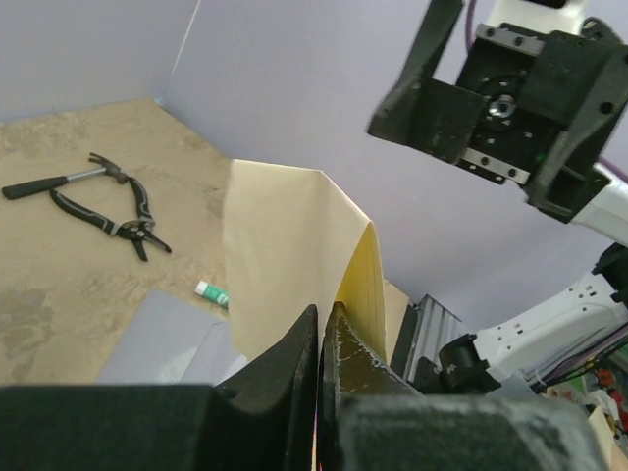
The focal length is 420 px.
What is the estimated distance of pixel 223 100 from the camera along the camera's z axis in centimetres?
91.9

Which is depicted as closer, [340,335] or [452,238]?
[340,335]

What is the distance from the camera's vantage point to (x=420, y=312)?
88.1 cm

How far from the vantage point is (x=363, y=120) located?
0.820 metres

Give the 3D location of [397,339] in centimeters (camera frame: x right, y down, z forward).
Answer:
(15.8, 19.4, 77.7)

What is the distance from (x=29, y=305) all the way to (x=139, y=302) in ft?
0.376

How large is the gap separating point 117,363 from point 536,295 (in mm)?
759

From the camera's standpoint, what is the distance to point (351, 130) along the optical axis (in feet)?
2.751

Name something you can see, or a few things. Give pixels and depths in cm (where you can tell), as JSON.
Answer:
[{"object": "pliers", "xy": [131, 231], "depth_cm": 62.3}, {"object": "letter", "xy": [289, 244]}, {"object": "envelope", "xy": [162, 339], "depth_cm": 53.5}]

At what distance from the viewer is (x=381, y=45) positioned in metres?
0.755

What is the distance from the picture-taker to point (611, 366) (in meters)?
1.271

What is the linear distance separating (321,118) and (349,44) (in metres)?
0.148

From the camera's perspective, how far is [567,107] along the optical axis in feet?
0.815

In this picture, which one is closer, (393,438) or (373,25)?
(393,438)

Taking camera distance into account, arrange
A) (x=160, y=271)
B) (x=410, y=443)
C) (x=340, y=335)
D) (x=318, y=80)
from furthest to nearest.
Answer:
(x=318, y=80) → (x=160, y=271) → (x=340, y=335) → (x=410, y=443)

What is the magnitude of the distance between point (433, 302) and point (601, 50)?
73.8 centimetres

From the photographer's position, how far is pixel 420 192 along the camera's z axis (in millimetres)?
834

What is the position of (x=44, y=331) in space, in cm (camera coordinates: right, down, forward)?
(-28.7, 10.3, 47.2)
